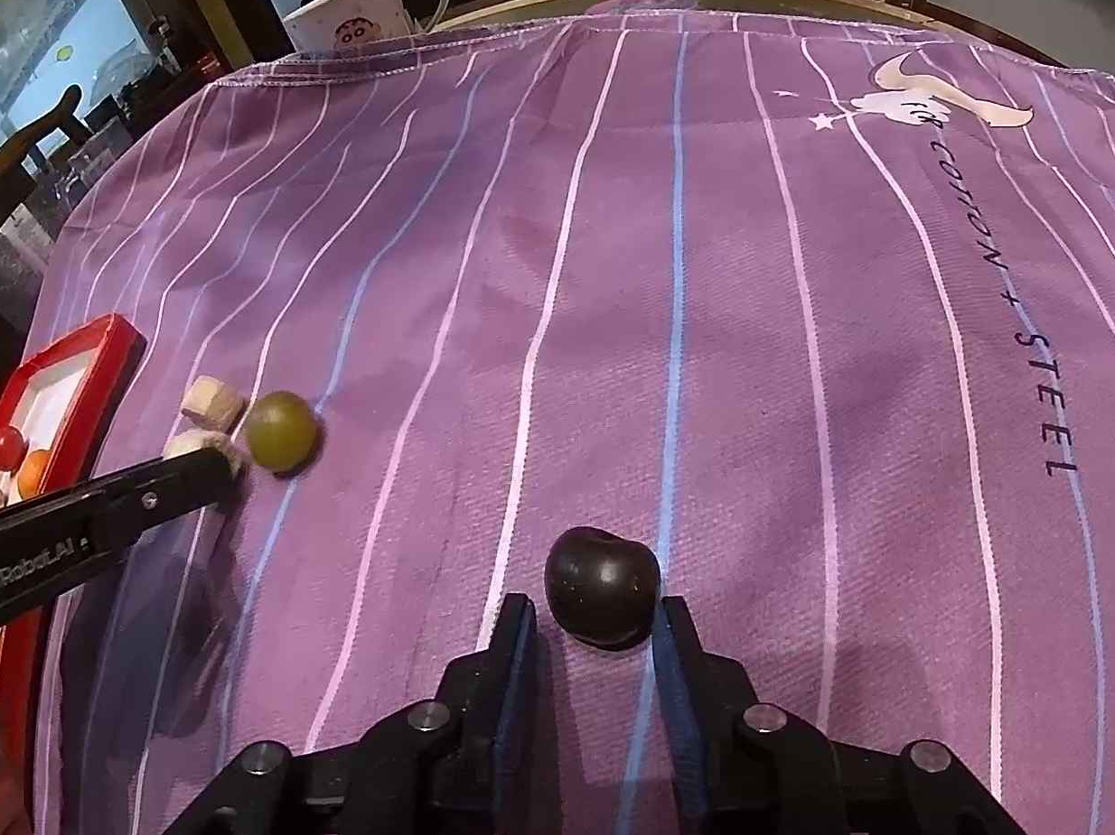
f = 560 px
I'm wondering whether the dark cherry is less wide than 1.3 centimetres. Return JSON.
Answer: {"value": false}
